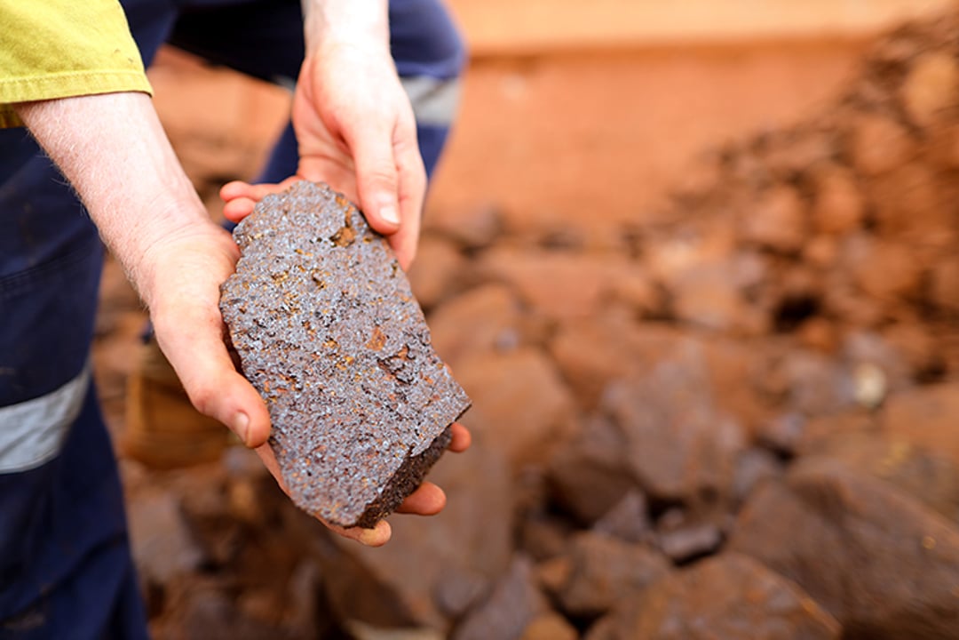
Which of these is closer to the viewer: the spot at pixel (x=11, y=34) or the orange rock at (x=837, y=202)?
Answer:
spot at pixel (x=11, y=34)
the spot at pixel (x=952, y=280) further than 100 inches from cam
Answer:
Nope.
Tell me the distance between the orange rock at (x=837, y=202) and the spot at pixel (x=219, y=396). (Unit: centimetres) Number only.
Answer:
211.3
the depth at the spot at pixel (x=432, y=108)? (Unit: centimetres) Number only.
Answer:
132.7
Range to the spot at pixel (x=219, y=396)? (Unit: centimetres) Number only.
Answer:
79.8
